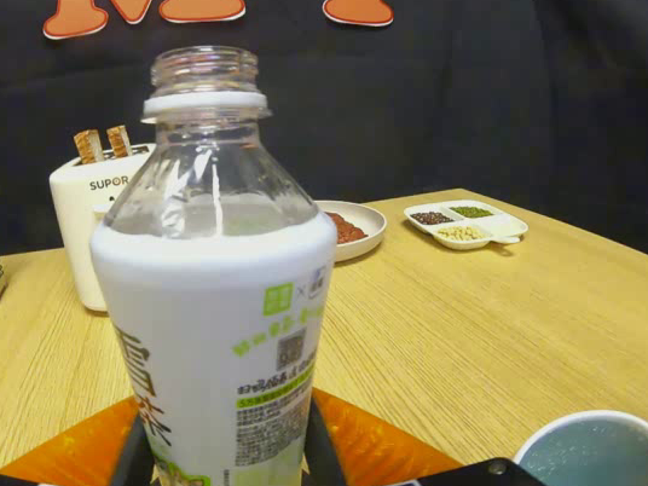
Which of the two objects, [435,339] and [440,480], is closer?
[440,480]

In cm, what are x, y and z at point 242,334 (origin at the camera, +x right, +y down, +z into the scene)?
(-1.6, 2.2, 8.0)

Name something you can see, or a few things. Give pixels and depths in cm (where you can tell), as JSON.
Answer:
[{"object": "bottle", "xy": [217, 311], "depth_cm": 7.6}, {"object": "cup", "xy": [595, 462]}, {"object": "bench", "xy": [534, 323], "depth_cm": 31.9}]

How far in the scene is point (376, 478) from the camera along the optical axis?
3.42 inches

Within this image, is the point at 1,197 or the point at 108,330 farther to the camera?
the point at 1,197

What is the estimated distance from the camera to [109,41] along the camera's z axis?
0.499m

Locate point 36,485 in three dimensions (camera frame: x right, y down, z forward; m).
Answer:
(-0.061, 0.068, 0.057)

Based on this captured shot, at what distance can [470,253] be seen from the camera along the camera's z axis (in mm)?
462

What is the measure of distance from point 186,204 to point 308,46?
68.7 centimetres

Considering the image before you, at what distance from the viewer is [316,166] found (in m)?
0.723

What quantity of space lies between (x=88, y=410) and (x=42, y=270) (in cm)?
29.2

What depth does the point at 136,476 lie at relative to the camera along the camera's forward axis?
8.6 centimetres

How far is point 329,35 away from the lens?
2.126 feet

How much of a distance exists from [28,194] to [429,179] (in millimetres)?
802

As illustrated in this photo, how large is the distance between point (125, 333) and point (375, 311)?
0.286 metres

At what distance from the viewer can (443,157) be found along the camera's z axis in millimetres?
843

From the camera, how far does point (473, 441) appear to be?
0.670 ft

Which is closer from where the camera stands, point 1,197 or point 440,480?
point 440,480
